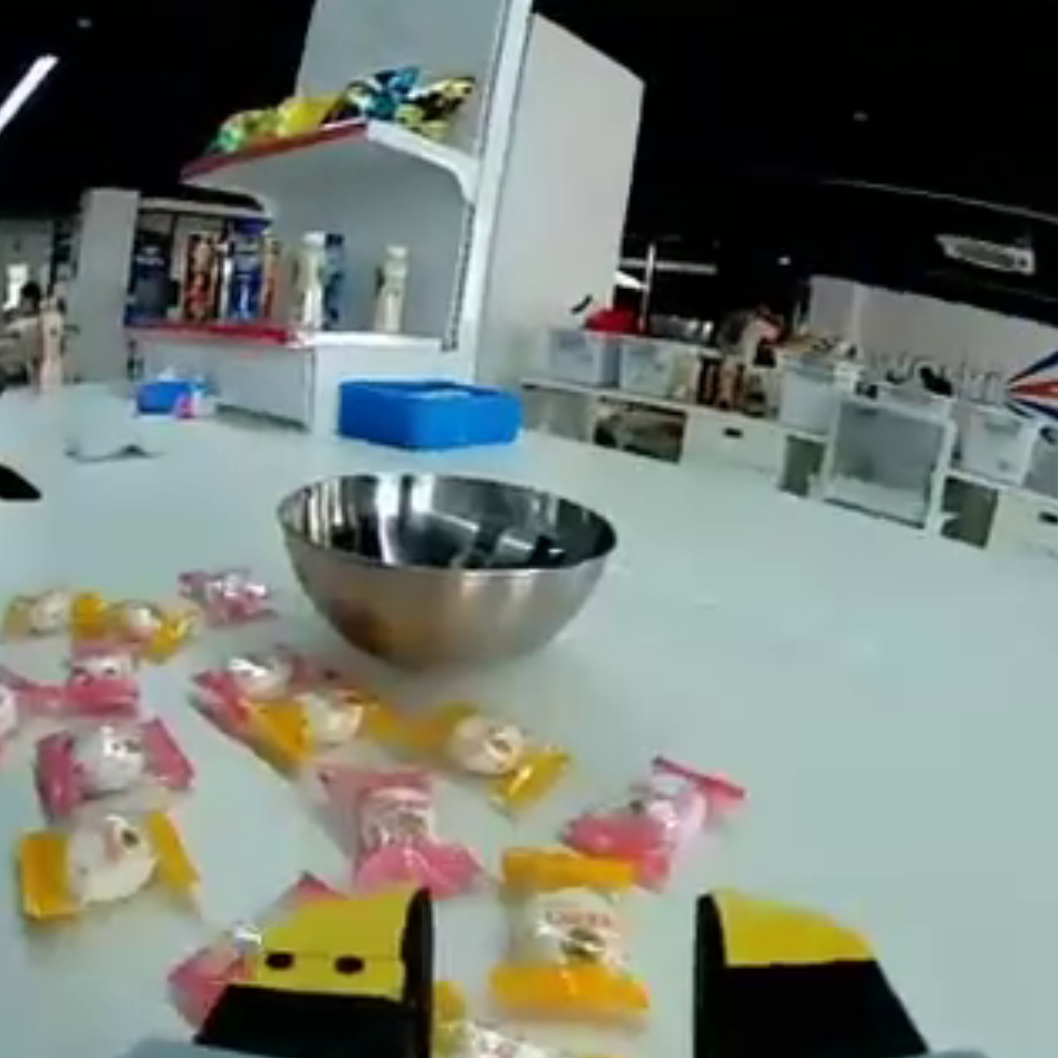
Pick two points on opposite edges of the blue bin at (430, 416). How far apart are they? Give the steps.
Physical size ≈ 31.5 cm
Edges: (339, 415), (520, 415)
Size in pixels = 520 − 339 = 181 px
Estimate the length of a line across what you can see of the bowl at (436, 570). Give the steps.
Physical size ≈ 16.1 cm
Edges: (296, 572), (600, 572)
Size in pixels = 600 − 296 = 304 px
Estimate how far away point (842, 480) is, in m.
2.32
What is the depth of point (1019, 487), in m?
1.95
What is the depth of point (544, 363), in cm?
312.8
